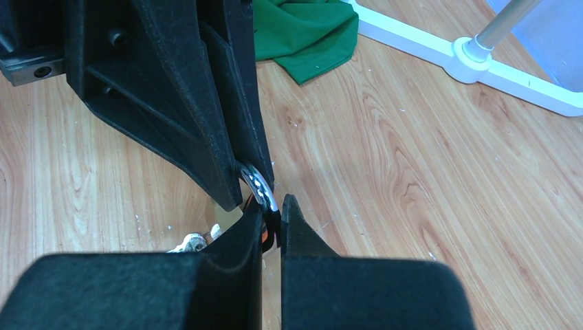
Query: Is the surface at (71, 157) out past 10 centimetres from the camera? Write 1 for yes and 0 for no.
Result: 1
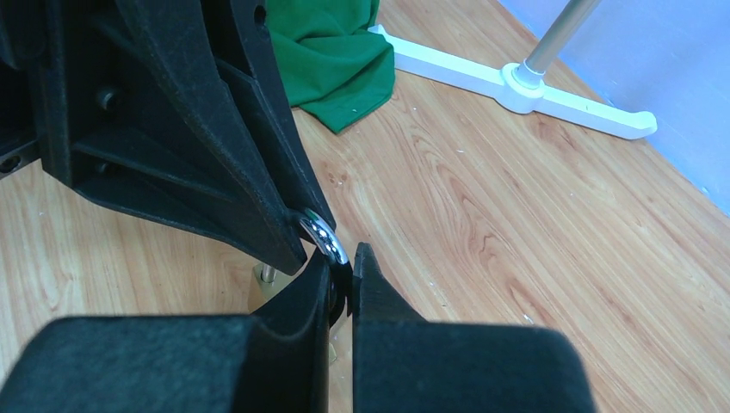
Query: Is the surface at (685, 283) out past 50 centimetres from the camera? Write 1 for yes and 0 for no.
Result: 0
